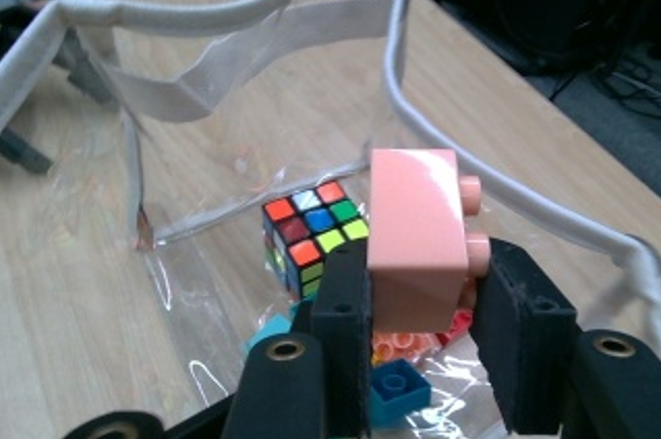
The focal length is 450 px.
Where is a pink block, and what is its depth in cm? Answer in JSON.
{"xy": [417, 235], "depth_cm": 8.8}
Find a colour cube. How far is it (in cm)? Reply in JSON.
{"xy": [313, 230], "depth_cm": 28.7}
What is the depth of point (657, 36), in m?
1.928
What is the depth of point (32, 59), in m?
0.143
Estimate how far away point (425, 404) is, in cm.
25.6
